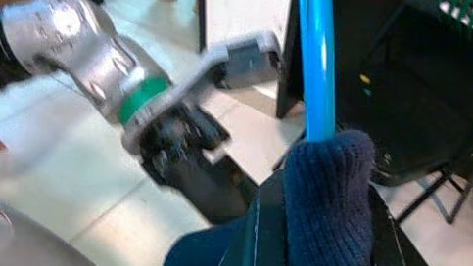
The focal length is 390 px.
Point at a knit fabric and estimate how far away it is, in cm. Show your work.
Pixel: (327, 174)
Endpoints: (289, 252), (370, 251)
Size in pixels = √((370 − 289)² + (252 − 251)²) = 81 px
Physical size ≈ 1.4 cm
Depth = focal length × physical size ÷ size in pixels = 390 × 1.4 ÷ 81 = 6.7 cm
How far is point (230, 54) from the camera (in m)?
0.248
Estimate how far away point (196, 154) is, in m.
0.257
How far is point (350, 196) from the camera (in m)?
0.068
